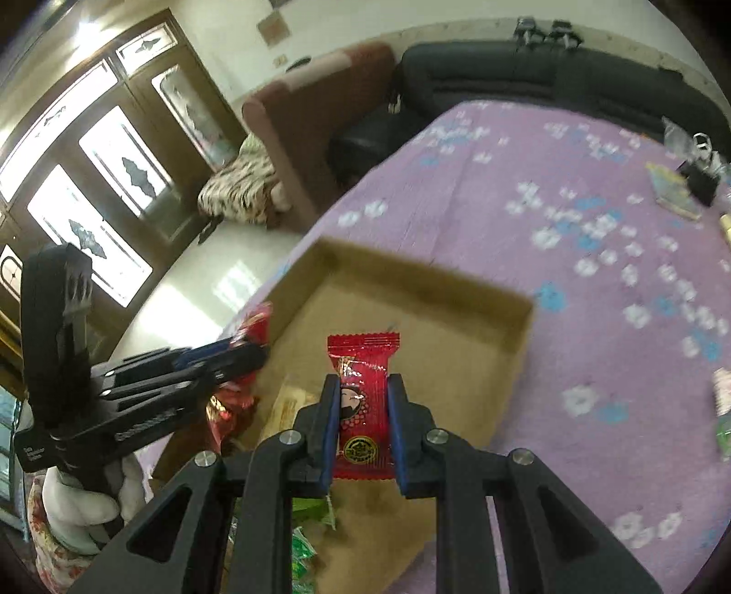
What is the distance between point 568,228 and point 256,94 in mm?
1195

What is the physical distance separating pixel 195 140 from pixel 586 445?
10.825ft

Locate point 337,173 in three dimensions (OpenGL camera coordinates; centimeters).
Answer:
(-13.1, 67.1, -127.4)

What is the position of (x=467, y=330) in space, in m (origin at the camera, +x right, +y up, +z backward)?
(0.078, -0.015, -0.201)

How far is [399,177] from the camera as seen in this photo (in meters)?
0.337

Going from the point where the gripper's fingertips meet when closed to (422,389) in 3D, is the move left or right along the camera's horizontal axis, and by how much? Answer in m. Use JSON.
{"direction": "right", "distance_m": 0.040}

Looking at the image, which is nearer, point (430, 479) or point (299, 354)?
point (430, 479)

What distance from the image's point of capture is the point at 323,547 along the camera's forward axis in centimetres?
14.2

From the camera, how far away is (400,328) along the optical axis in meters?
0.221

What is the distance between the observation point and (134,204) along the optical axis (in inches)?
73.66

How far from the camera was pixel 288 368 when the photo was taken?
235 mm

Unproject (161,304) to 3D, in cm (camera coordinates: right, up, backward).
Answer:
(-182.8, 4.1, -205.6)

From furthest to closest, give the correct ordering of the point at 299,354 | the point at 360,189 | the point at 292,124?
the point at 292,124 > the point at 360,189 > the point at 299,354

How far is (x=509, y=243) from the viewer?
0.759ft

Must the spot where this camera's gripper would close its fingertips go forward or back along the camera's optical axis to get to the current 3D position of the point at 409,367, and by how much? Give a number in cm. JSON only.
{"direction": "forward", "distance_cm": 7.1}

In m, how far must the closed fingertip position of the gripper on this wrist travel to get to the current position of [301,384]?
0.109

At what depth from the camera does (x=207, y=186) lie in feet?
6.781

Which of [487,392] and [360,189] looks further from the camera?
[360,189]

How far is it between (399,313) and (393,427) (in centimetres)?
14.6

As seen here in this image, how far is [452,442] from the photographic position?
0.076 meters

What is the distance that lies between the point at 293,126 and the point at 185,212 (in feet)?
6.774

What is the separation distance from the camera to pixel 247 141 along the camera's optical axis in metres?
2.037

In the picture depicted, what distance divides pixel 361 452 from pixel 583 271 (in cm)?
22.9

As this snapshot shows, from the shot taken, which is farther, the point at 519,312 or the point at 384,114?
the point at 384,114

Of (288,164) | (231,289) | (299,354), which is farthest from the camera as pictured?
(231,289)

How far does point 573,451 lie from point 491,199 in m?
0.256

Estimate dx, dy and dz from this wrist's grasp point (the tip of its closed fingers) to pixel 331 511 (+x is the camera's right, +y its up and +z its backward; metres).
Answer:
(-0.022, -0.091, -0.014)
